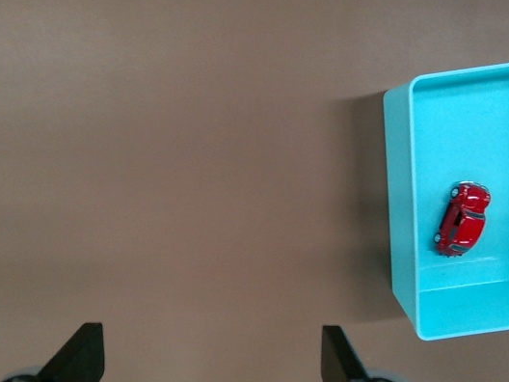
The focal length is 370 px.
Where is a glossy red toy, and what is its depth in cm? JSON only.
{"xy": [462, 226], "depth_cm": 50.1}
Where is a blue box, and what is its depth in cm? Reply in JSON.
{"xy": [472, 123], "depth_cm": 50.3}
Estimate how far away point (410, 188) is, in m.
0.432
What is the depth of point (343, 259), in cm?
54.8
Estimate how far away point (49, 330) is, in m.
0.572
